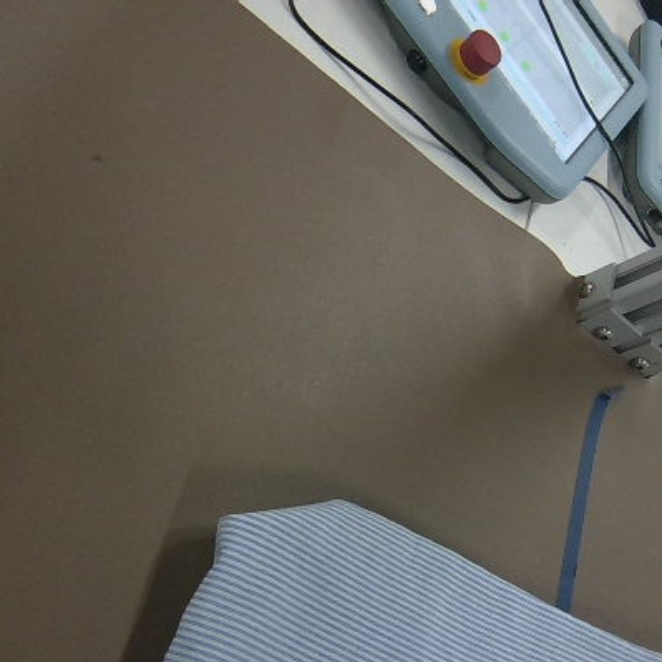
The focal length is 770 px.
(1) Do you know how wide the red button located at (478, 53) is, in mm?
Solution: 29
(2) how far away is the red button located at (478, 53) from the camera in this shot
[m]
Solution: 0.541
